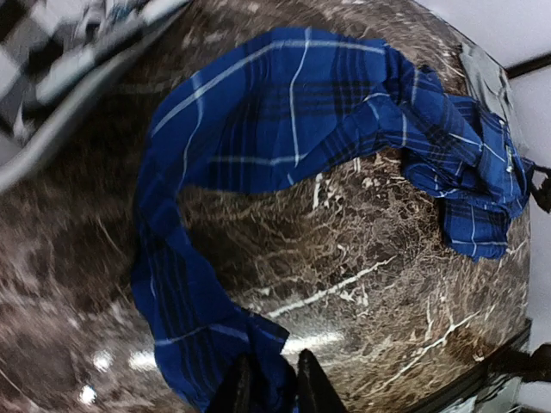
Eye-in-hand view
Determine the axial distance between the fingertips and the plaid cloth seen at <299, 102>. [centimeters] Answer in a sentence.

Ignoring sideways offset, the plaid cloth seen at <299, 102> is ahead of the fingertips along the gripper's axis by 20 centimeters.

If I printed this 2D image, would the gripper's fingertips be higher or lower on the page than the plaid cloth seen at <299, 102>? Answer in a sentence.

The gripper's fingertips are lower in the 2D image.

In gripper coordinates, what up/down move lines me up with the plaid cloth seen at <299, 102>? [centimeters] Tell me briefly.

It's 7 centimeters up in the gripper's frame.

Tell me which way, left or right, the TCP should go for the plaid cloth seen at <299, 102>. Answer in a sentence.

To bring the tool in line with the plaid cloth seen at <299, 102>, nudge it right.

